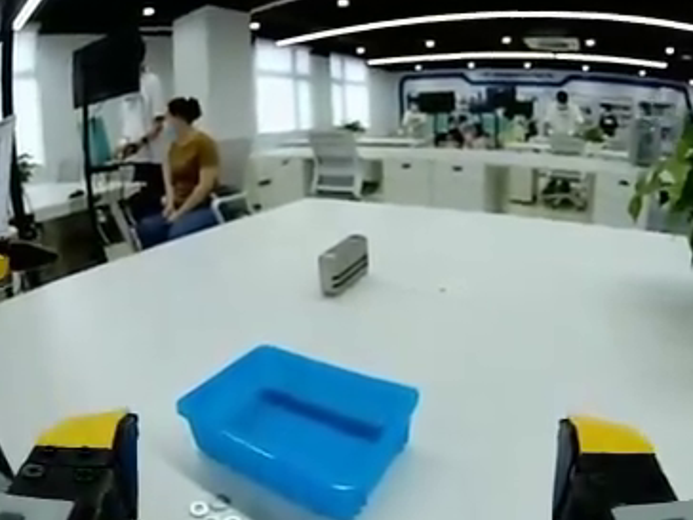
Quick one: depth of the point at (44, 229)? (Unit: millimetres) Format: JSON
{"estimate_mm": 2100}
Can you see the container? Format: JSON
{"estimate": true}
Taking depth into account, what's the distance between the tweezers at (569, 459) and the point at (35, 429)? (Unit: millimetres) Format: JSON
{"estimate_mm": null}
